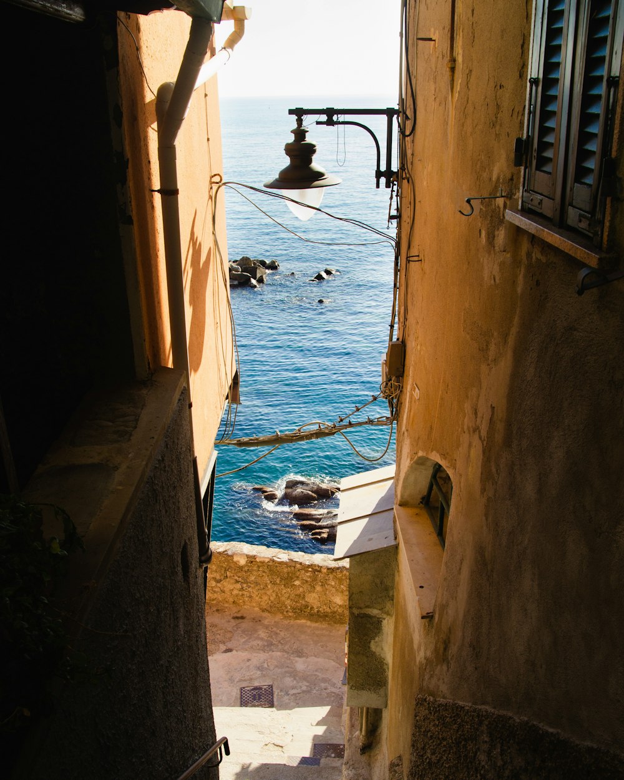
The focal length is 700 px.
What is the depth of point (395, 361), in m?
7.309
